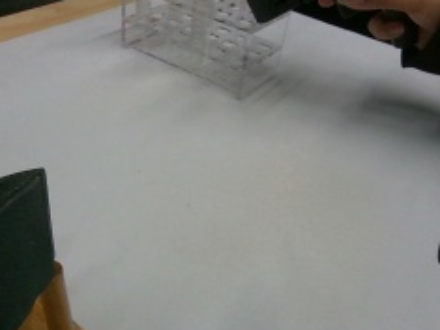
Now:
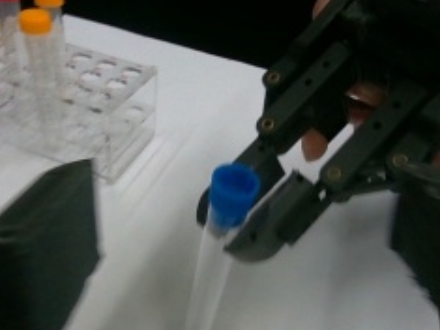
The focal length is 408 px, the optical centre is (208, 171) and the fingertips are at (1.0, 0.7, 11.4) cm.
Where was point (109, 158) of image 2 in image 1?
[242, 77]
